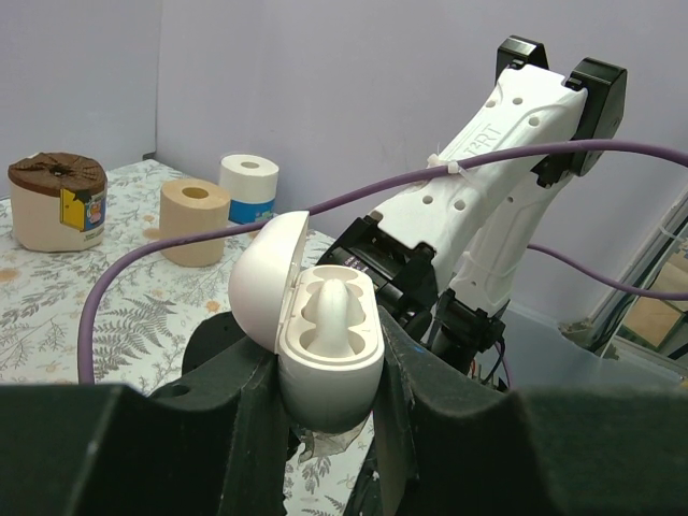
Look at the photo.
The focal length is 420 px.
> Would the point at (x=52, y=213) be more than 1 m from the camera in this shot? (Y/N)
N
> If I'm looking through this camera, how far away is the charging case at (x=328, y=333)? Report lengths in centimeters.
9.0 cm
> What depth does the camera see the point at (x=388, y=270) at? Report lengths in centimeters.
27.4 cm
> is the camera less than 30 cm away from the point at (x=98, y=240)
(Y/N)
N
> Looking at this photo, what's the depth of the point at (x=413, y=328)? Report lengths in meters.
0.262 m
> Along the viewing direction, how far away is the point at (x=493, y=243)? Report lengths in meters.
0.456 m
